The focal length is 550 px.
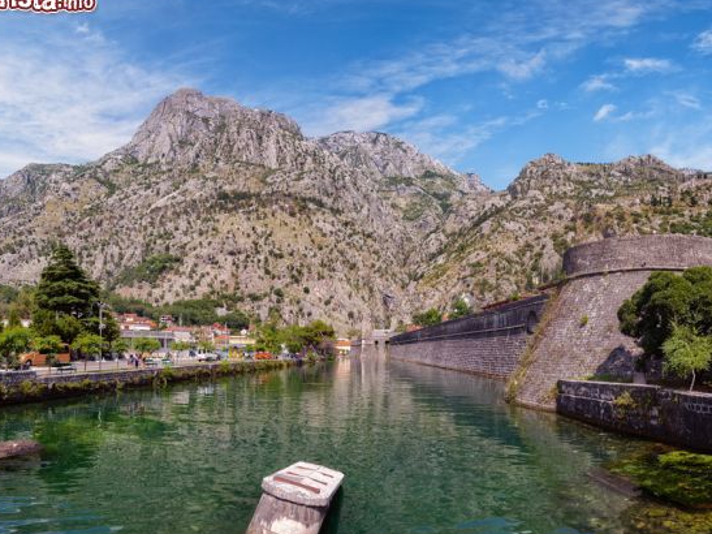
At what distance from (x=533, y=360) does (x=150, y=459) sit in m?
28.4

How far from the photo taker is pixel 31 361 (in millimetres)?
58716

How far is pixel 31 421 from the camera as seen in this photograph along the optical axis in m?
32.9

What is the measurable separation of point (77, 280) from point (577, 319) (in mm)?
63724

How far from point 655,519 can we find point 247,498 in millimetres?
11364

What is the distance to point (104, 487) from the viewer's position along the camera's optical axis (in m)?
18.0

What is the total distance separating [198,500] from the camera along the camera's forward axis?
16.4 meters

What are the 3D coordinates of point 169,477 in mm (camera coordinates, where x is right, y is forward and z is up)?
(-6574, 19325, -7451)

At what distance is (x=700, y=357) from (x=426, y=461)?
45.9 ft

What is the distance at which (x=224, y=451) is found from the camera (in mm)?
24011

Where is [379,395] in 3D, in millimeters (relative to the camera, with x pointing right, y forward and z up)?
(2131, 48934, -11596)

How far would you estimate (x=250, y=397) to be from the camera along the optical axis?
157 ft

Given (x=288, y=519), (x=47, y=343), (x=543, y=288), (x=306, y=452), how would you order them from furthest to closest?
(x=543, y=288) → (x=47, y=343) → (x=306, y=452) → (x=288, y=519)

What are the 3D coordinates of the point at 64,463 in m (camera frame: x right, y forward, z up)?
(-11.49, 21.66, -7.74)

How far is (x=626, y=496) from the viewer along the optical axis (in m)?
15.9

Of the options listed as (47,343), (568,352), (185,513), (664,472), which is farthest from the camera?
(47,343)

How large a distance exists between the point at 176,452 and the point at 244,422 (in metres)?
9.14

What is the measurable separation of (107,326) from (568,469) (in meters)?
69.3

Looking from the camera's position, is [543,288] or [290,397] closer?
[290,397]

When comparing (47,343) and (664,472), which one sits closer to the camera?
(664,472)

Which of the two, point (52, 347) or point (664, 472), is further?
point (52, 347)

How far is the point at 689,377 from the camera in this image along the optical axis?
28.9m

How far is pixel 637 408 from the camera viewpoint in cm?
2612
